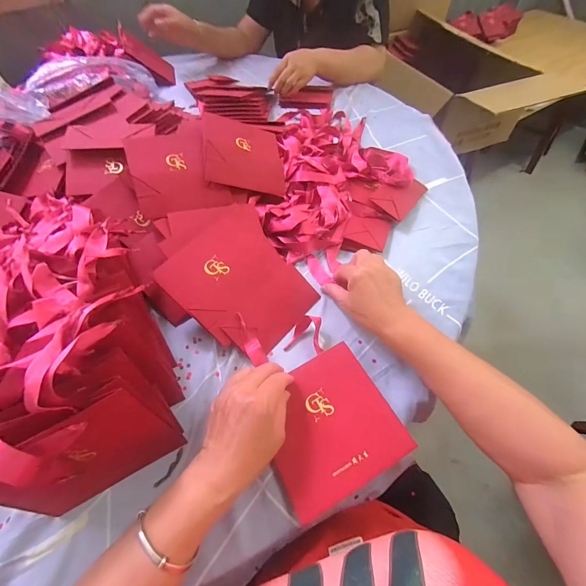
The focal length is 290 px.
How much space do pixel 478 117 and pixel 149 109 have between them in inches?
45.10

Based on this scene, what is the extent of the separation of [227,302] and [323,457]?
21.6 centimetres

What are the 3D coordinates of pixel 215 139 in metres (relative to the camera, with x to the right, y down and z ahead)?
(-0.128, -0.256, 0.481)

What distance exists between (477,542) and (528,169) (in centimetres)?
231.1

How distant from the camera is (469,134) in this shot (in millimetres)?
1196

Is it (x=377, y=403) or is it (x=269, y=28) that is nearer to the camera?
(x=377, y=403)

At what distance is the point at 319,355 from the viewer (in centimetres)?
36.9

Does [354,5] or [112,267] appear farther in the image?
[354,5]

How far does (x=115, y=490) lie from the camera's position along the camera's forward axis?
31.2cm

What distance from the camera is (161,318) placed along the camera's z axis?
0.431m

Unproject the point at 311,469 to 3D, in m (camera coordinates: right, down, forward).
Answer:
(0.019, 0.183, 0.301)

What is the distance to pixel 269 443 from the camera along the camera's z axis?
0.276 m

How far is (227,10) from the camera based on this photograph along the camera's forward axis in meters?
1.179

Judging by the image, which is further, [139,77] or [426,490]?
[139,77]

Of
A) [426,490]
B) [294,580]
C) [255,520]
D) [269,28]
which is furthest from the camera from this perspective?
[269,28]

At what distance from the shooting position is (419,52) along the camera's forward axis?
1473 mm

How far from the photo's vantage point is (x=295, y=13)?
37.89 inches

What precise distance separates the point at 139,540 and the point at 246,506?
3.94 inches

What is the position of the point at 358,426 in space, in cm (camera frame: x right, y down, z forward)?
(7.2, 14.7, 31.8)

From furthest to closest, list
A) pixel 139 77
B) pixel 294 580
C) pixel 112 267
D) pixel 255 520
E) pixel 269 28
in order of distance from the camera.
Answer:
pixel 269 28
pixel 139 77
pixel 112 267
pixel 255 520
pixel 294 580

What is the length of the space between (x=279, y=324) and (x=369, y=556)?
249 millimetres

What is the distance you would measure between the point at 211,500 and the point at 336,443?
13.4 centimetres

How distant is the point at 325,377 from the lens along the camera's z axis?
1.159 ft
